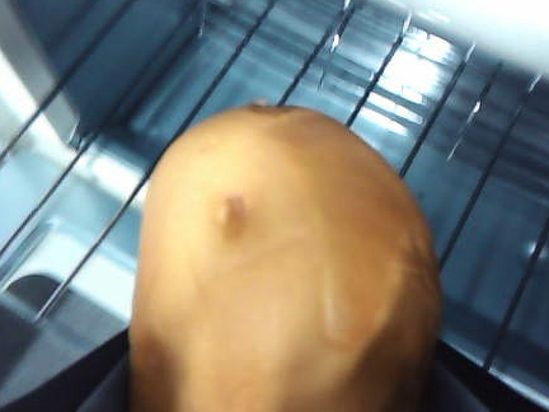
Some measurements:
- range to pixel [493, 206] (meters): 0.259
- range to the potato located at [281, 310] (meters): 0.083
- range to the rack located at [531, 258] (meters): 0.247
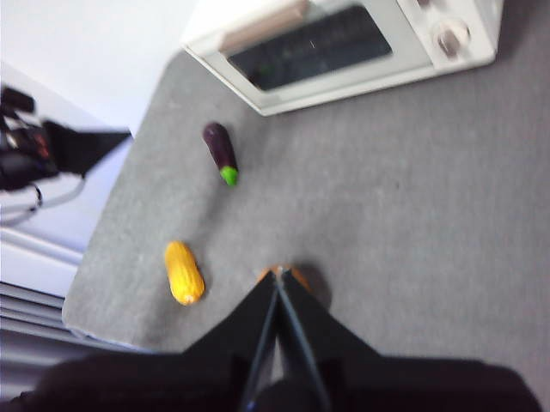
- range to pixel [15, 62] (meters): 1.334
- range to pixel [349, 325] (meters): 0.426
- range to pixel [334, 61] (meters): 0.499
